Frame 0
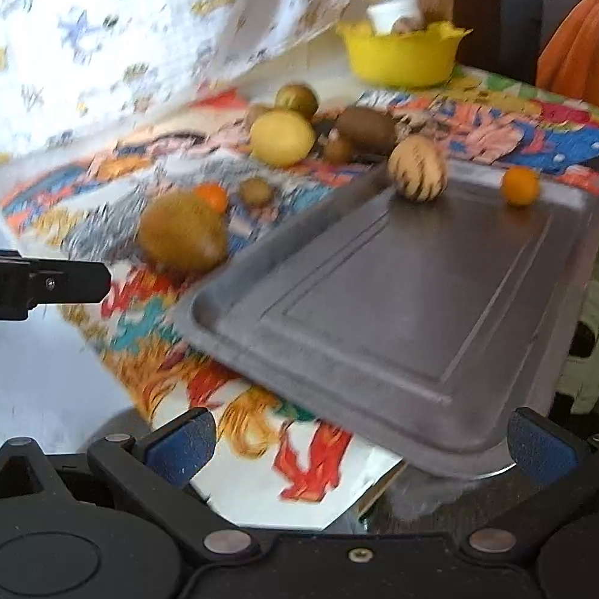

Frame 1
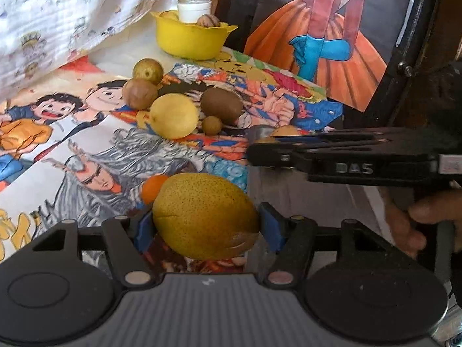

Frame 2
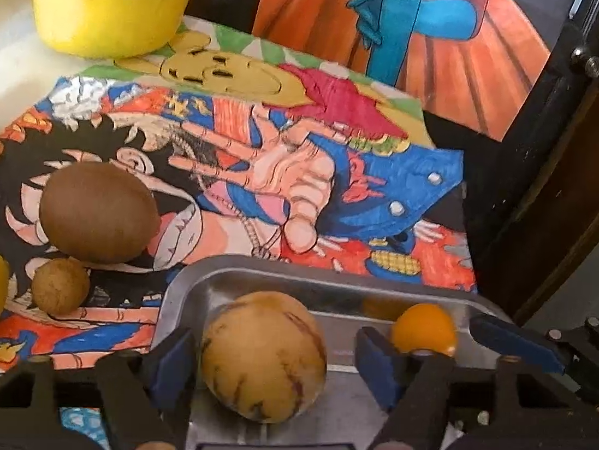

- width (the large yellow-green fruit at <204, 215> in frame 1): 61 mm.
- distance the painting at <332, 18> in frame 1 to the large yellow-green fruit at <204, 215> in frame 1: 933 mm.
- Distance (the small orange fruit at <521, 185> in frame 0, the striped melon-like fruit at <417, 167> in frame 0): 84 mm.
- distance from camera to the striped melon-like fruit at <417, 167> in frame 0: 339 mm.
